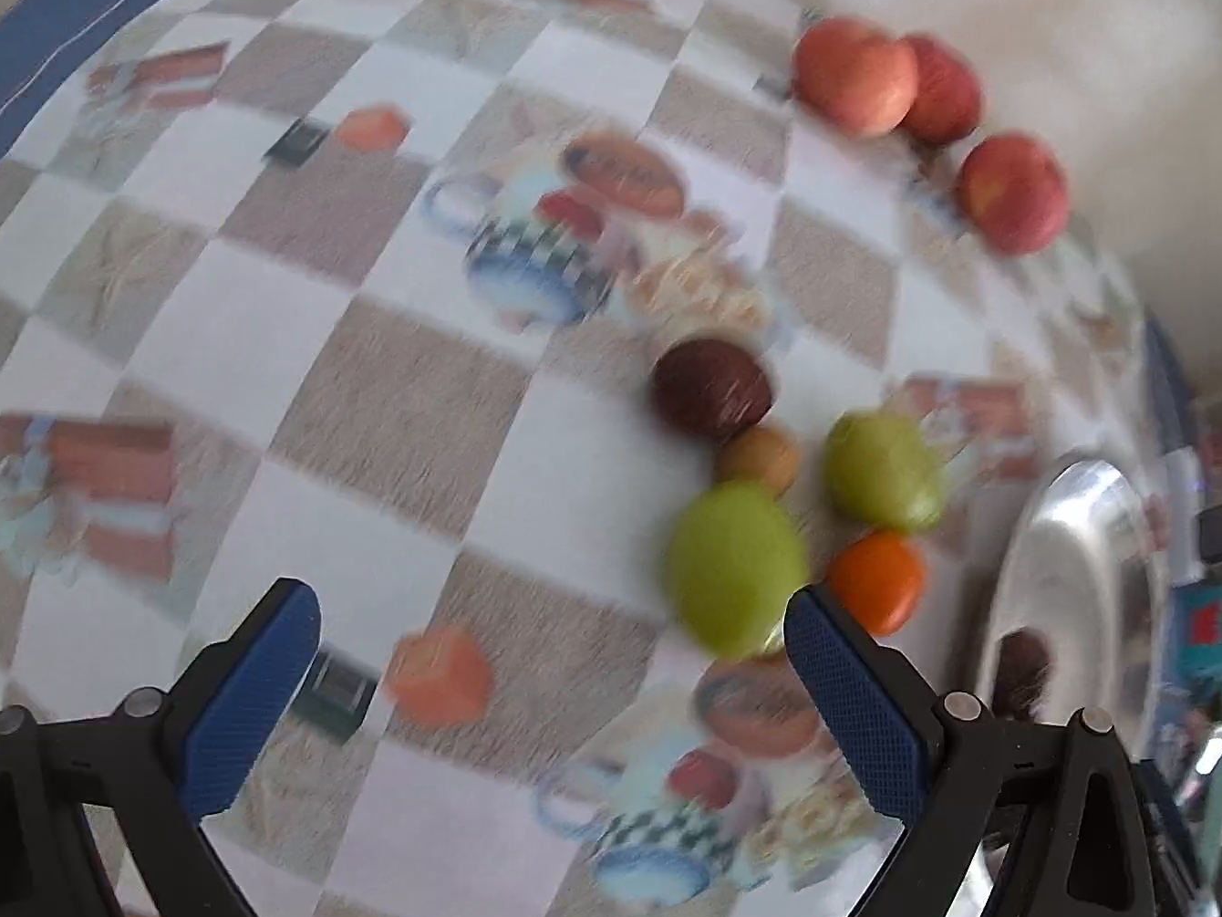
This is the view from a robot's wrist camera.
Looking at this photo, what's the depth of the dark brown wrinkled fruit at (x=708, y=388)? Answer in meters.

approx. 0.160m

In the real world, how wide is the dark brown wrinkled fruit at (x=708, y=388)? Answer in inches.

approx. 1.4in

